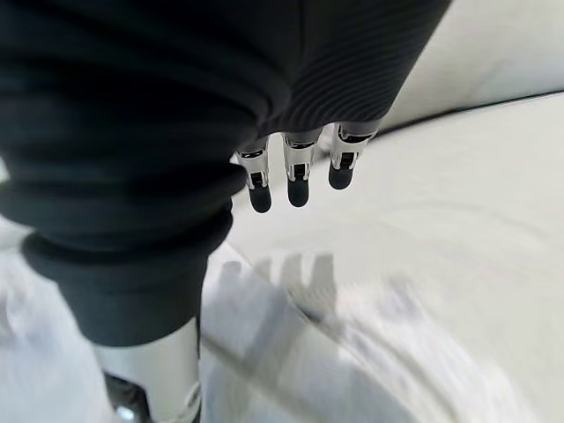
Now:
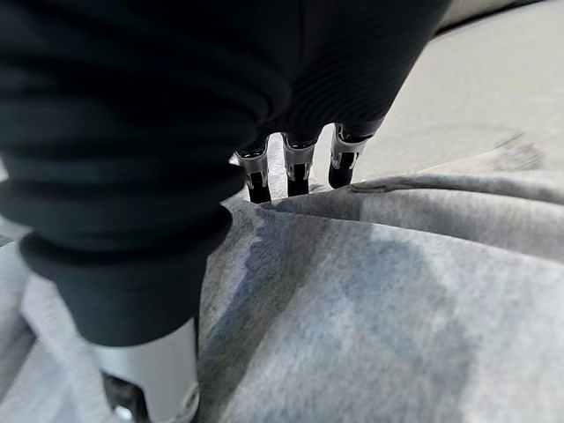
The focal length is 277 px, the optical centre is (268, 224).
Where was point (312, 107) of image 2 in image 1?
on the gripper
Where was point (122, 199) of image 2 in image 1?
on the gripper
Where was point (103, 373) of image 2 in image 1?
on the gripper
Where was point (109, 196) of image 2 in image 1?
on the gripper
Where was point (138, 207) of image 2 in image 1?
on the gripper
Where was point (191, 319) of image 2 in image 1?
on the gripper
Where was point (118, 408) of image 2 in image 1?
on the gripper
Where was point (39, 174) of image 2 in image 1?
on the gripper
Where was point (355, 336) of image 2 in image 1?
out of view
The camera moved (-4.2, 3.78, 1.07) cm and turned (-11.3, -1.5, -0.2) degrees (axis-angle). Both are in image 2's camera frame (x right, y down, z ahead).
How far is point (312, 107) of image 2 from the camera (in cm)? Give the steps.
Match in image 1: it moves with the camera, so can't triangulate
Depth by eye ≈ 9.4 cm
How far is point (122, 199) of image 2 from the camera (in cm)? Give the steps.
Match in image 1: it moves with the camera, so can't triangulate
Depth by eye ≈ 5.0 cm
